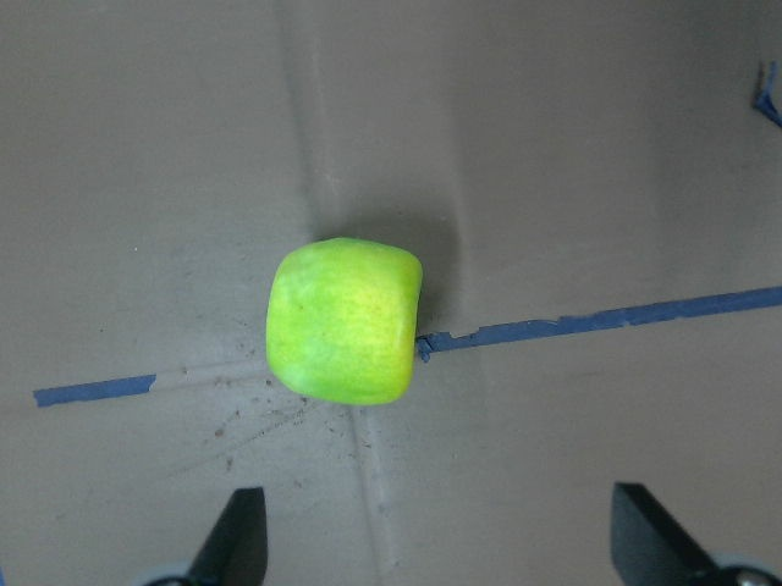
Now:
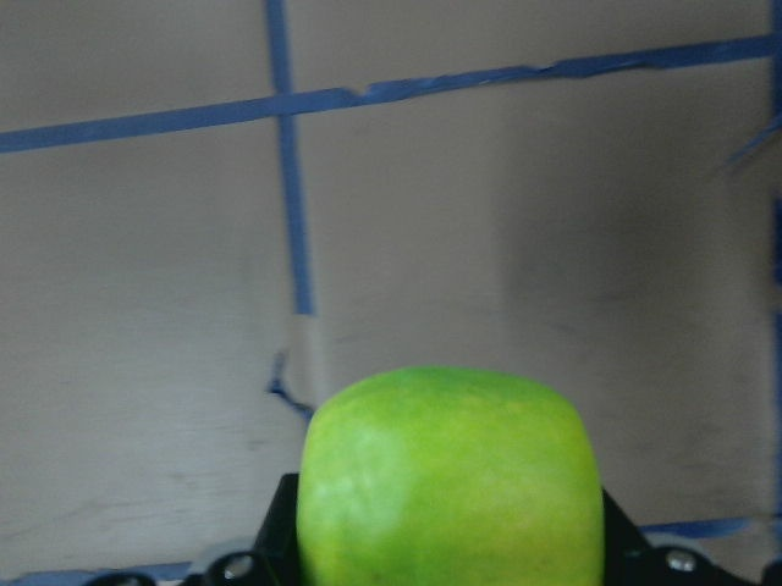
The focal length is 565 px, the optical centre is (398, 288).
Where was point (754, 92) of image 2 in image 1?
out of view
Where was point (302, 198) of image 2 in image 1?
out of view
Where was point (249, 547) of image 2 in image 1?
on the gripper
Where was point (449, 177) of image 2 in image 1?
out of view
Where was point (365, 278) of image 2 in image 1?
out of view
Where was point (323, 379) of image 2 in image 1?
out of view
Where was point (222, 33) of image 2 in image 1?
out of view
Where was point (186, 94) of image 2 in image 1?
out of view
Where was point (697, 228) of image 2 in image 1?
out of view
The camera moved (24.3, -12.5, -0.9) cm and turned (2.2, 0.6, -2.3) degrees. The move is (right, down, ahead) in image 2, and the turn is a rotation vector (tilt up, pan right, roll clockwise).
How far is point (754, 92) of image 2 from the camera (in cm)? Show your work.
Same point in image 1: out of view, so can't triangulate
Estimated depth ~ 26.7 cm
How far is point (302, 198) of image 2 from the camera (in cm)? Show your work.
Same point in image 1: out of view, so can't triangulate
Estimated depth ~ 28.2 cm
